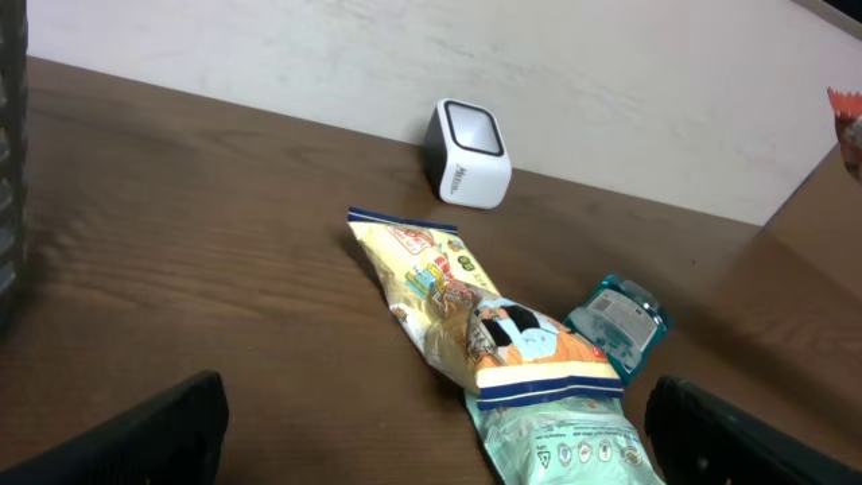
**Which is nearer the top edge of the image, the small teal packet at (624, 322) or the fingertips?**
The small teal packet at (624, 322)

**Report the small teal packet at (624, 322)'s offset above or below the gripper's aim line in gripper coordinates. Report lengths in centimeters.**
15.6 down

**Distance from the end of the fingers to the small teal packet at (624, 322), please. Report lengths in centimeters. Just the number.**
33.0

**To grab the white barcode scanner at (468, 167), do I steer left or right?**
right

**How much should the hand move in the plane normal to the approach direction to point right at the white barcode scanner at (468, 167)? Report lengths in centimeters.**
3.7 to the right; 6.8 down

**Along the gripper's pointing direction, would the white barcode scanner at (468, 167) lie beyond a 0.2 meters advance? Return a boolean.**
True

